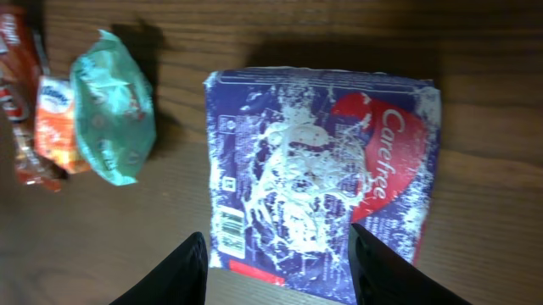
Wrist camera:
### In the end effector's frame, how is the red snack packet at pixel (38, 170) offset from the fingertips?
The gripper should go 23.1 cm left, 5.9 cm down and 16.6 cm forward.

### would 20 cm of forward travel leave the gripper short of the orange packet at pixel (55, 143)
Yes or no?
No

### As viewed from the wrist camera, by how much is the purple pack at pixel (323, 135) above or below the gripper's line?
You need 2.5 cm up.

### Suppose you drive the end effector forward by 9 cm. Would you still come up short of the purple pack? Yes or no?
No

